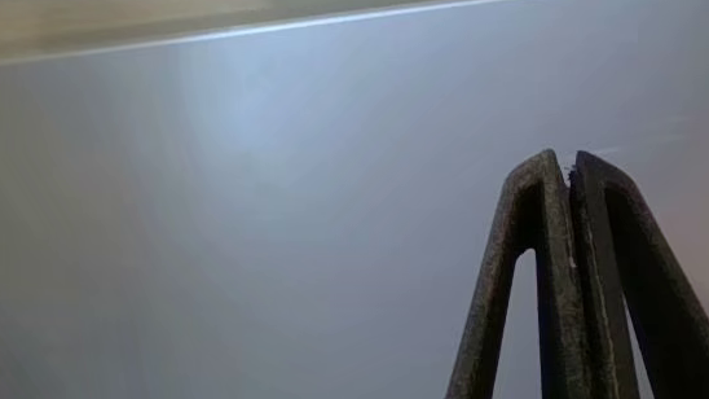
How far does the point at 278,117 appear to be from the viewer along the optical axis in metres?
0.451

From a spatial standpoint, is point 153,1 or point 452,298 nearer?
point 153,1

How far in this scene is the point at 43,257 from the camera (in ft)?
1.521

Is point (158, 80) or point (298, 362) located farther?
point (298, 362)

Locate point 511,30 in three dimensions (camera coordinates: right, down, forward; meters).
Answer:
(0.087, -0.093, 0.456)

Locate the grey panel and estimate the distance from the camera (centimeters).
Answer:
(287, 255), 50.9 centimeters

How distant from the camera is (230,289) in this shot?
513mm

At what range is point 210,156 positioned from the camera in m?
0.454

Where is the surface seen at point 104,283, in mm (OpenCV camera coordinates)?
(-134, 45, 485)

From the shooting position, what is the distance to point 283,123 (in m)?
0.454

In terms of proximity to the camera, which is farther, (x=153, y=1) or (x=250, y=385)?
(x=250, y=385)

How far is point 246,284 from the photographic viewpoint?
1.684 ft

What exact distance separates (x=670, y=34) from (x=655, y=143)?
8.2 centimetres

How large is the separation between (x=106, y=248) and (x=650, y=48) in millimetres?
331

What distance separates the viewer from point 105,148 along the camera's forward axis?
435mm

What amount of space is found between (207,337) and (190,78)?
178 mm

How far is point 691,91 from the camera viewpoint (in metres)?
0.523

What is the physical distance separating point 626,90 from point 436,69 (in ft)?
0.438
